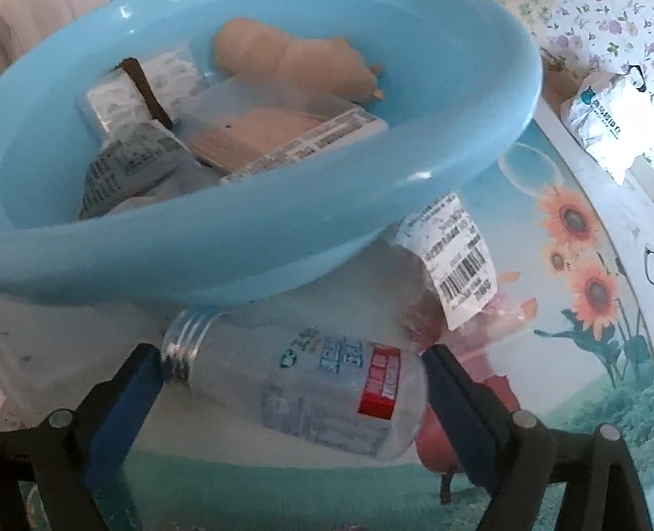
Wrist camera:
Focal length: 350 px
The camera depth at the blue basin @ (240, 265) is 4.5 centimeters.
From the look of it, the tan plush toy @ (291, 57) is 17.3 centimeters from the camera.
Along the camera's viewing axis, the spot at (469, 270) is 11.9 centimeters out.
As the crow flies, the tan plush toy @ (291, 57) to the blue basin @ (240, 265) is 17.5 centimeters.
Measured from the camera, the spot at (145, 356) is 9.4 centimeters away.
